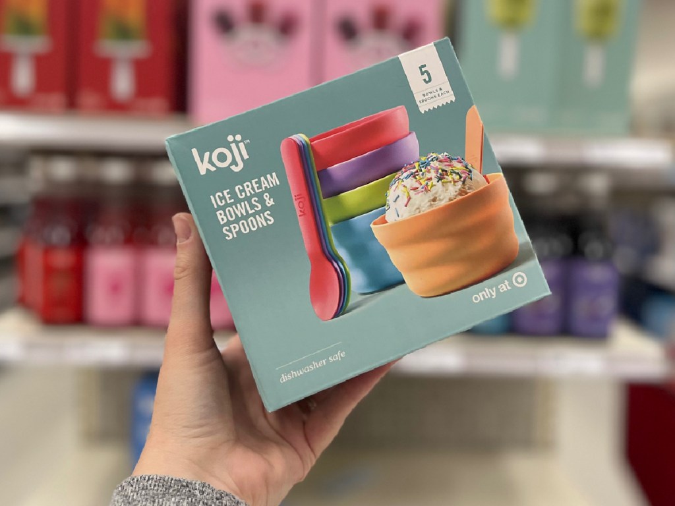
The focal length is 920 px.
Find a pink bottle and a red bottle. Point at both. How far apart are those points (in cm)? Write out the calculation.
Pink bottle: pixel (112, 250), depth ≈ 102.7 cm
Red bottle: pixel (60, 246), depth ≈ 103.3 cm
Offset across the image ≈ 6.0 cm
Depth offset = 103.3 − 102.7 = 0.6 cm
Total distance = √(offset across the image² + depth offset²) = √(6.0² + 0.6²) = 6.0 cm
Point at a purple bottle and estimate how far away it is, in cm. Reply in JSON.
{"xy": [592, 283], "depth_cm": 102.3}
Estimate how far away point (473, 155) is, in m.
0.668
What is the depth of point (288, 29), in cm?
97.2
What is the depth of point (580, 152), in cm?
94.9
